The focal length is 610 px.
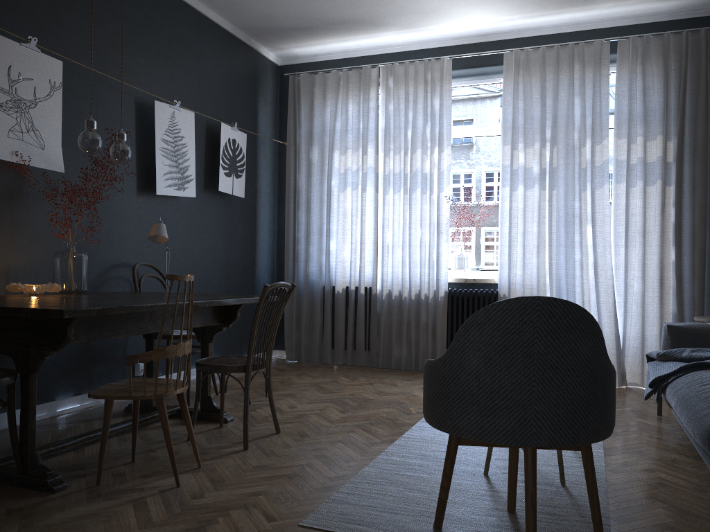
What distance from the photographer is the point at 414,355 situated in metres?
5.48

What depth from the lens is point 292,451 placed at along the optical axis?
2962 millimetres

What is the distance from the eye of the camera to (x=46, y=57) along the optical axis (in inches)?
135

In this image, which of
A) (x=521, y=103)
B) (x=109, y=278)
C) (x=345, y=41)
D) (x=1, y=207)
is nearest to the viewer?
(x=1, y=207)

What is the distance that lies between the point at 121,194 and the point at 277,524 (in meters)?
2.80

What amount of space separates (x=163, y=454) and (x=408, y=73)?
13.1 feet

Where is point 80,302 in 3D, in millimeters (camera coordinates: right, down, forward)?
(-1164, 113, 2609)

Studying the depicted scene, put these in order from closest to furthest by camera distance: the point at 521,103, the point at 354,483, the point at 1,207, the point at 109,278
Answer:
1. the point at 354,483
2. the point at 1,207
3. the point at 109,278
4. the point at 521,103

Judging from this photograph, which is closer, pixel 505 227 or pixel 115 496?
pixel 115 496

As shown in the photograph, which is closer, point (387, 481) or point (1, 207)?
point (387, 481)

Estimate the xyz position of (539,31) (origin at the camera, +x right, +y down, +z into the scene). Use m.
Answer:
(1.58, -2.10, 5.29)

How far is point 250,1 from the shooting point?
4854 millimetres

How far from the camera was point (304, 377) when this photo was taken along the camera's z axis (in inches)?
200

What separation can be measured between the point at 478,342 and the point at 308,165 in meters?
4.28

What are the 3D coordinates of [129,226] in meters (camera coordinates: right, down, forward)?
(-1.55, -0.34, 4.22)

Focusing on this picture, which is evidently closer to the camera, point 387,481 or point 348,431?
point 387,481

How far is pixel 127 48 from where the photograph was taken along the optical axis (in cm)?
417

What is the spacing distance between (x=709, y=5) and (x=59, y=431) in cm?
544

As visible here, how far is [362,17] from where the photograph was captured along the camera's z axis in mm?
5124

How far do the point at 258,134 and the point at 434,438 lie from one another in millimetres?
3470

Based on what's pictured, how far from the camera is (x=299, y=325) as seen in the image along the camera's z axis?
596 centimetres

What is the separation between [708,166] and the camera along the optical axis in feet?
15.3

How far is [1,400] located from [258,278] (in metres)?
3.50
